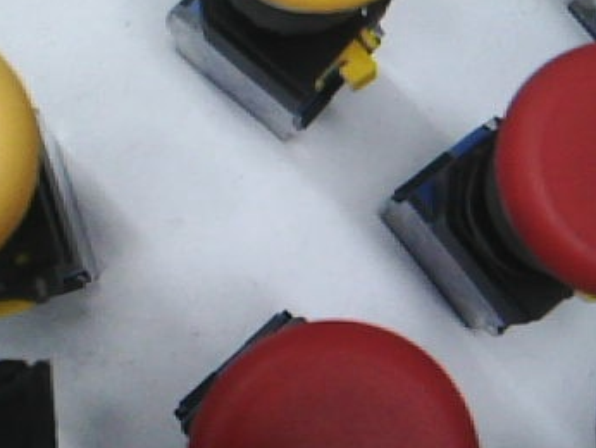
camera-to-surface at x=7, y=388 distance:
9.8 cm
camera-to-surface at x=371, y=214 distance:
19.0 cm
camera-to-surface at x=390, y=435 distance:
10.8 cm
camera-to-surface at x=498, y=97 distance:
19.8 cm
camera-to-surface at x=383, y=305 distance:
18.7 cm
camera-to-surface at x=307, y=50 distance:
15.5 cm
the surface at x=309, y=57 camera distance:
15.6 cm
